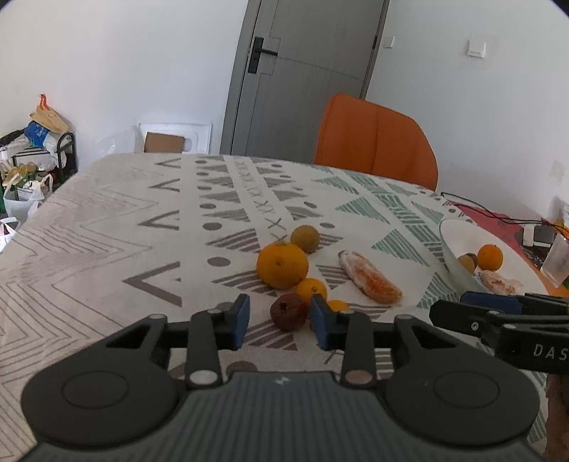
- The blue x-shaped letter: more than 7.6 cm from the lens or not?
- The camera can't see the blue x-shaped letter from here.
- Locate the big orange and estimate the distance from the camera (centimeters).
- (x=282, y=264), 19 cm
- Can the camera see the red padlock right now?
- No.
- Point to the dark red fruit.
- (x=289, y=311)
